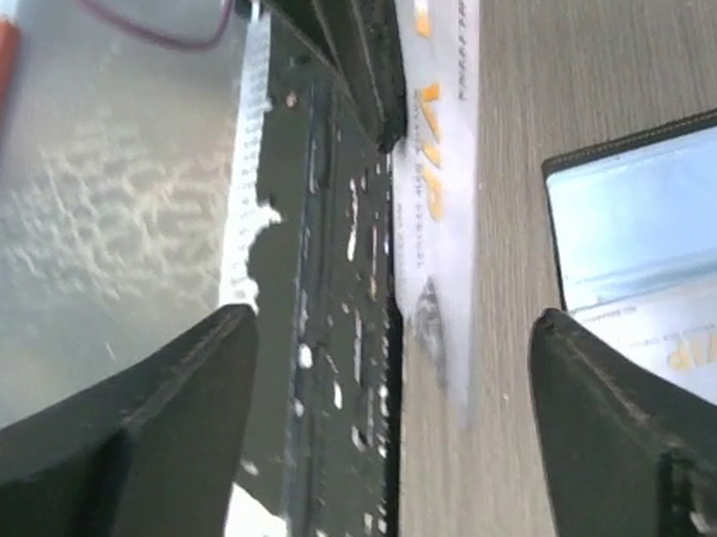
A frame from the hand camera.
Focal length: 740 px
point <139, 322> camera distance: 20.3 in
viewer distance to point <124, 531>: 3.2 in
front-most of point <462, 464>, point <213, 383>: point <213, 383>
